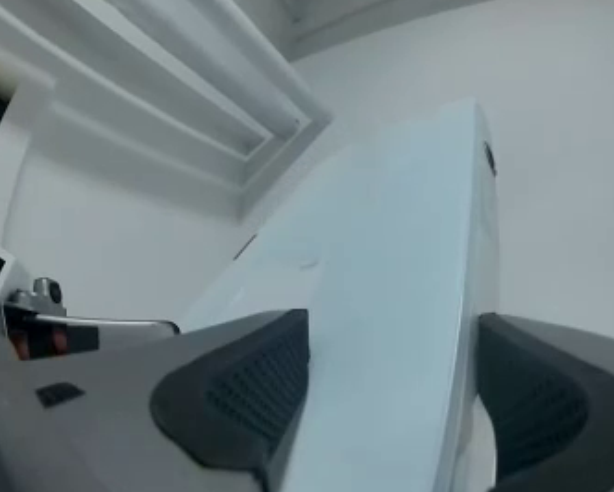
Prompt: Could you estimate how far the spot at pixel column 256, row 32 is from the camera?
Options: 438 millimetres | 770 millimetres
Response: 770 millimetres

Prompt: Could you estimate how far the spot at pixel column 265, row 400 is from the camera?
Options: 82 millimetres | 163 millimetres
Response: 82 millimetres

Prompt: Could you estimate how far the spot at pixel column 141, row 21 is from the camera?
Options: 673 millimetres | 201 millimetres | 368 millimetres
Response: 673 millimetres

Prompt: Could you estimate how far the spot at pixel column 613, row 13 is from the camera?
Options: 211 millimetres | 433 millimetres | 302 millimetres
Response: 433 millimetres

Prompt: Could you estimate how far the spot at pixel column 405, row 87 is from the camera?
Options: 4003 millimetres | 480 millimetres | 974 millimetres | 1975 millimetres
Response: 974 millimetres

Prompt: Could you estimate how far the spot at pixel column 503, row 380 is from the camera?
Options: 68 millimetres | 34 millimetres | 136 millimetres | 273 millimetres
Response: 68 millimetres

